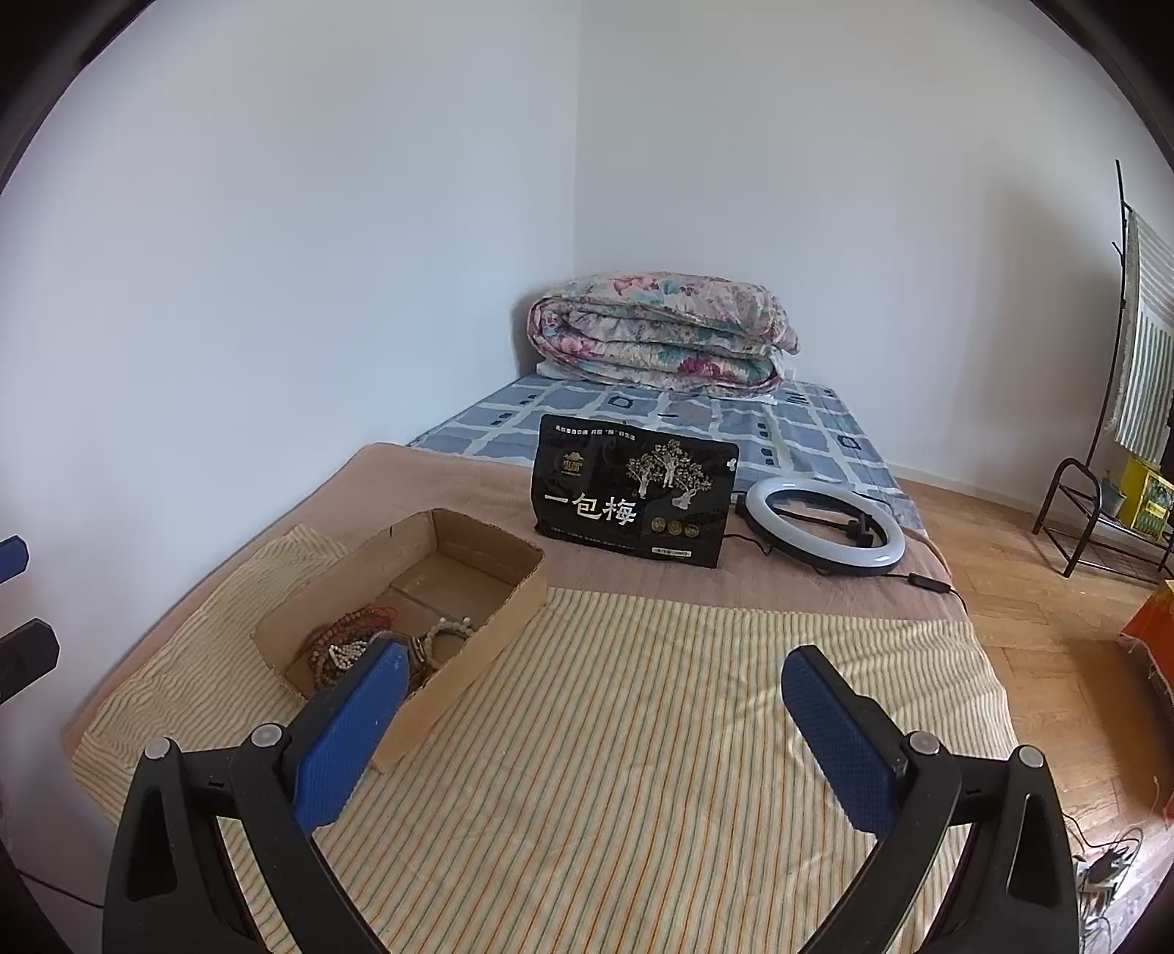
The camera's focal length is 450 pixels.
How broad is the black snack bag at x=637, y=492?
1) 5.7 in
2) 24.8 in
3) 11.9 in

1

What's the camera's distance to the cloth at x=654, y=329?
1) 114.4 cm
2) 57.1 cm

1

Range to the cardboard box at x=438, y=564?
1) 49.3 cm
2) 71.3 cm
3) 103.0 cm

1

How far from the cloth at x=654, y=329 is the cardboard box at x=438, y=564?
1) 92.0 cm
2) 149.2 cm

1

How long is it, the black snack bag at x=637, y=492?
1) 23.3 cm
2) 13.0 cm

1

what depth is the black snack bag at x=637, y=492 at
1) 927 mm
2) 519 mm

2

